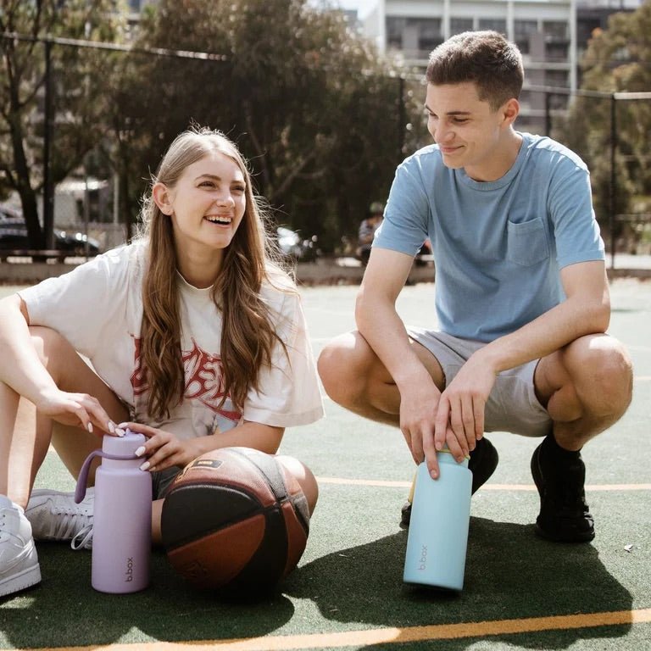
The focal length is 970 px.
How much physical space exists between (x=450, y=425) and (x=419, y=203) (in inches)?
35.5

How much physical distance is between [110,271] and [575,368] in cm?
145

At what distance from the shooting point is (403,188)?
10.4ft

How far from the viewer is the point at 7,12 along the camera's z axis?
17703 mm

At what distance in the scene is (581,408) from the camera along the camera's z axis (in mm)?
2912

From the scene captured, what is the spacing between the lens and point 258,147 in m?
16.3

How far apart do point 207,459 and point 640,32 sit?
148 ft

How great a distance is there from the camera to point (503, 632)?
231 centimetres

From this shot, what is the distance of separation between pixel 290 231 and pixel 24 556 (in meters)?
15.9

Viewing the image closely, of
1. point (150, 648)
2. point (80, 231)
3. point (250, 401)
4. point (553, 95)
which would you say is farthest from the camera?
point (553, 95)

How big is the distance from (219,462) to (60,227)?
11.9 meters

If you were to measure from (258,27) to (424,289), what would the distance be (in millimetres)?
6177

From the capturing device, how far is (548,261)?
3121mm

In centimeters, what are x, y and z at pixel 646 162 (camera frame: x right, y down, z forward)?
(951, -484, 2864)

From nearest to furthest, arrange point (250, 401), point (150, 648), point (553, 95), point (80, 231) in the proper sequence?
point (150, 648), point (250, 401), point (80, 231), point (553, 95)

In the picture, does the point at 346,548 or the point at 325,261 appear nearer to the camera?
the point at 346,548

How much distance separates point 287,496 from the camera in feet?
8.32

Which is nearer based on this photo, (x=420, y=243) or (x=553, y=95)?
(x=420, y=243)

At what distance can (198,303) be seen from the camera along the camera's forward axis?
310 centimetres

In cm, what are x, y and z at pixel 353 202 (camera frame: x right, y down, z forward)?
(54, -242, 1892)

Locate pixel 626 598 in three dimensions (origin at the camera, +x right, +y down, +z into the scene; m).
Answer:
(0.80, 0.72, 2.55)

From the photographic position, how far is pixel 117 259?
10.1ft

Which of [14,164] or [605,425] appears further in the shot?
[14,164]
